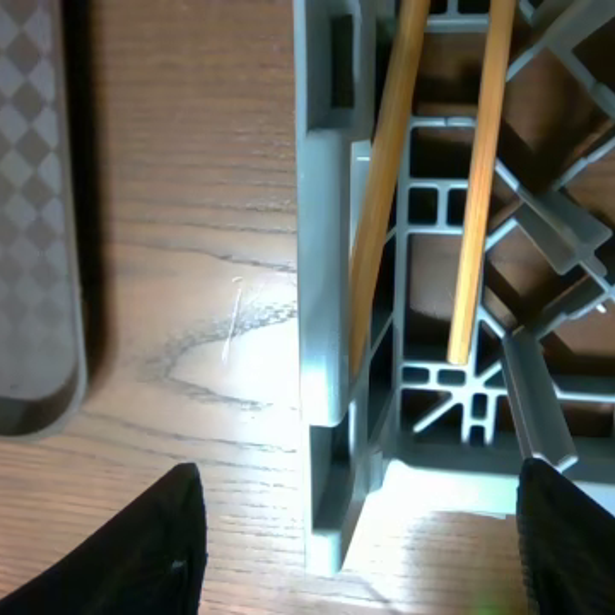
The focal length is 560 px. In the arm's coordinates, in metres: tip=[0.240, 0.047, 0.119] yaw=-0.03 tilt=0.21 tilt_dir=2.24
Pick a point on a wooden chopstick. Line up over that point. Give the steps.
Wooden chopstick: pixel (496, 57)
Going straight down, the gripper lands at: (409, 311)
Gap right in the picture ≈ 0.026 m
Gap up in the picture ≈ 0.088 m
Picture right, in the arm's axes = (cos(yaw), sin(yaw)) = (cos(-0.03), sin(-0.03)) = (1.000, -0.030)
Picture up, in the arm's axes = (-sin(yaw), cos(yaw)) = (0.030, 1.000)
Move = gap right × picture right + gap up × picture up = 0.026 × (1.000, -0.030) + 0.088 × (0.030, 1.000) = (0.029, 0.087) m
New position = tip + move = (0.240, 0.047) + (0.029, 0.087) = (0.269, 0.134) m
Distance to move = √(0.029² + 0.087²) = 0.092 m
Lined up before moving (within 0.02 m)? 0.092 ≥ 0.02, so no
